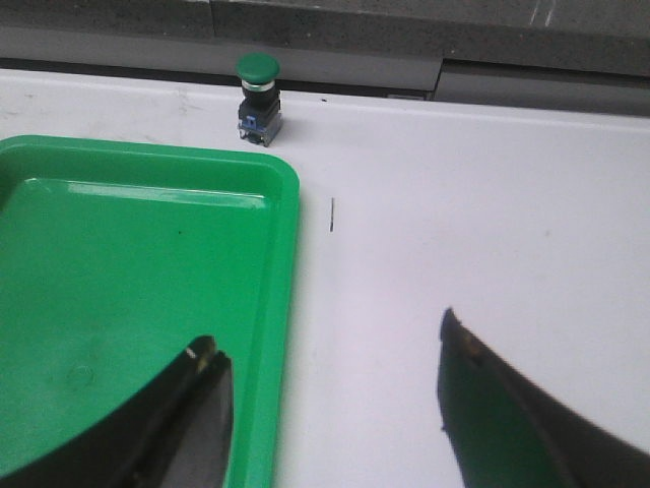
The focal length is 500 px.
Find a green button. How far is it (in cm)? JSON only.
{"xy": [258, 68], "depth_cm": 42.5}
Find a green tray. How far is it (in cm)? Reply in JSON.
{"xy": [140, 248], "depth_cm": 39.2}
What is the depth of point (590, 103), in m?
0.535
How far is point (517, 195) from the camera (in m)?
0.458
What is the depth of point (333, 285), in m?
0.386
